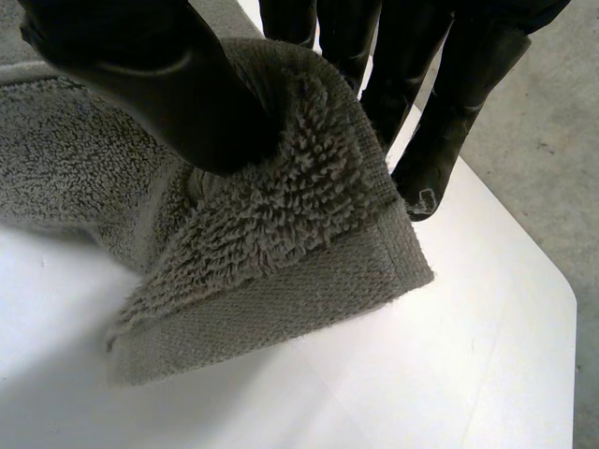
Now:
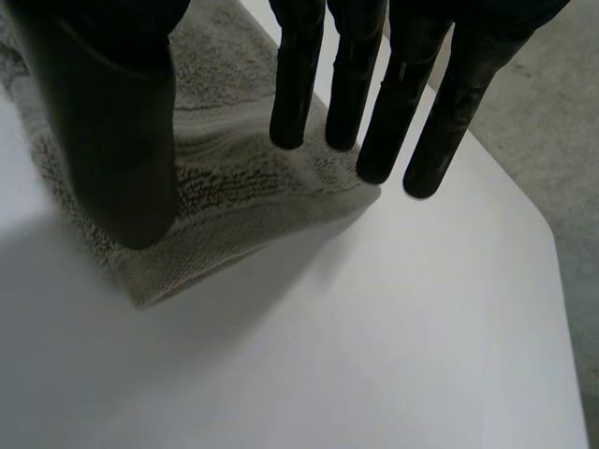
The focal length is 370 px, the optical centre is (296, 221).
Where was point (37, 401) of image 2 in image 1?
[152, 417]
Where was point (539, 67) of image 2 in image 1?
[562, 146]
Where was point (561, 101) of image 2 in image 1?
[583, 178]
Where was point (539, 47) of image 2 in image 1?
[561, 129]
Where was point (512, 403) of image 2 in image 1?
out of view
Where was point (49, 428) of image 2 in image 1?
[157, 433]
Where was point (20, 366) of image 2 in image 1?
[144, 395]
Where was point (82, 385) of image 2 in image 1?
[174, 410]
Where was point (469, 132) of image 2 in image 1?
[495, 199]
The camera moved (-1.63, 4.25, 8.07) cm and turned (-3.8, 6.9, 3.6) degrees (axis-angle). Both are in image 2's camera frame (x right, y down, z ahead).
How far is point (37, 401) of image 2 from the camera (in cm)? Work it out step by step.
In image 1: (152, 417)
Lens distortion: small
Without the rotation = (152, 417) rotated by (3.8, -6.9, -3.6) degrees = (116, 406)
Shift in x = 116 - 37 = 79 px
Pixels from centre = 116 - 296 = -180 px
Depth = (focal length * move right - pixels from centre * move ahead) / shift = (370 * (-1.63) - (-180) * 8.07) / 79 = (-603.1 - (-1452.6)) / 79 = 849.5 / 79 = 10.8 cm
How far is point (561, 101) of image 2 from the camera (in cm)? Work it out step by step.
In image 1: (583, 178)
Lens distortion: small
Without the rotation = (583, 178) rotated by (3.8, -6.9, -3.6) degrees = (516, 142)
Shift in x = 516 - 561 = -45 px
Pixels from centre = 516 - 296 = 220 px
Depth = (focal length * move right - pixels from centre * move ahead) / shift = (370 * (-1.63) - 220 * 8.07) / (-45) = (-603.1 - 1775.4) / (-45) = -2378.5 / (-45) = 52.9 cm
